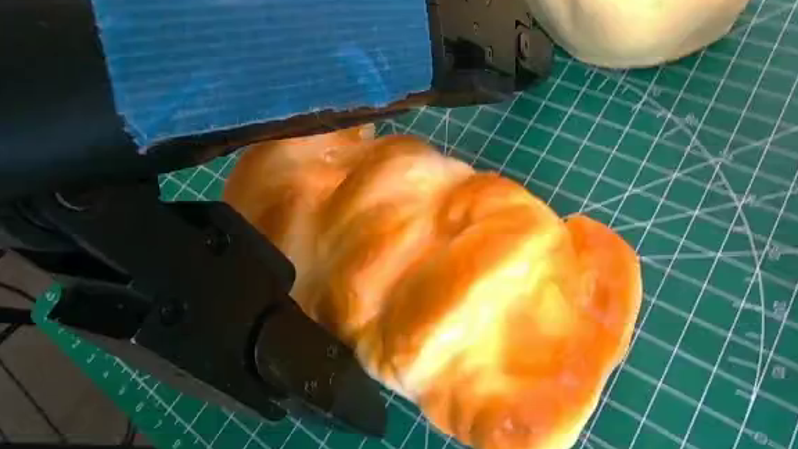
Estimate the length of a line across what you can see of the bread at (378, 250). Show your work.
Actual size ~ 10.9 cm
Opposite edges: (233, 170), (607, 376)
Size in the image = sqrt((607 - 233)**2 + (376 - 170)**2) = 427 px
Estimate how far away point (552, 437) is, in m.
0.12
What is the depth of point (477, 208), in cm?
13.3
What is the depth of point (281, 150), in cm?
14.5
